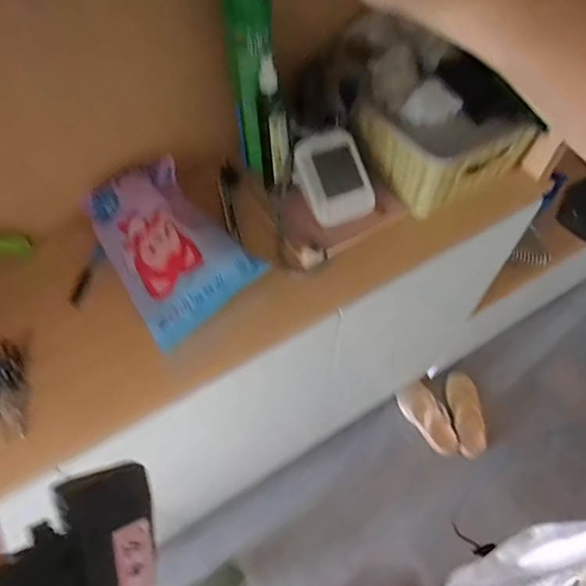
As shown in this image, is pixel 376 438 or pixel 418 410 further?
pixel 376 438

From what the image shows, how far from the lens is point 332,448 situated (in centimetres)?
150.7

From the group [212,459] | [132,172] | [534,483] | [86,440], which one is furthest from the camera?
[212,459]

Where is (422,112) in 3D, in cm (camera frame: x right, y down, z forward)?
(17.5, -24.4, 61.7)

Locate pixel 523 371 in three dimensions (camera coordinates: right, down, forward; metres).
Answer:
(0.645, 0.220, 1.272)

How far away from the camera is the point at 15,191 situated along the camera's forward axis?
2.157ft

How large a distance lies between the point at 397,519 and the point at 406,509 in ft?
0.144

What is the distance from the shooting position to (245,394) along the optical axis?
1489 millimetres

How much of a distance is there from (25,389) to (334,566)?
1237 mm

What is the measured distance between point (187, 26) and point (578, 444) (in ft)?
4.374

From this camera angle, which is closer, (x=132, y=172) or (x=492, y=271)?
(x=132, y=172)

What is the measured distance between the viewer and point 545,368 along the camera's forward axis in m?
1.243

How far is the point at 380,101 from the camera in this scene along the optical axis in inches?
25.32

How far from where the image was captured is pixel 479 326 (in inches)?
49.47

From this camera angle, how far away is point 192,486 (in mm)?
1416

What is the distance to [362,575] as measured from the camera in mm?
1413

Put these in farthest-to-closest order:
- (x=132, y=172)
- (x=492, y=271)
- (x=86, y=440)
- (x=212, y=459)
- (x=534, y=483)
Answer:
(x=212, y=459) → (x=534, y=483) → (x=492, y=271) → (x=132, y=172) → (x=86, y=440)

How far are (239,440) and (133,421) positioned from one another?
900 millimetres

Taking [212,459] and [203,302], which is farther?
[212,459]

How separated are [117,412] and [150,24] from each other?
1.729 feet

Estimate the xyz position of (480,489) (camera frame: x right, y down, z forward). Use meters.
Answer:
(0.556, 0.584, 1.351)

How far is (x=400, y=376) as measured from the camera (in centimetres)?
143.1

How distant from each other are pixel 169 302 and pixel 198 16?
0.376 m
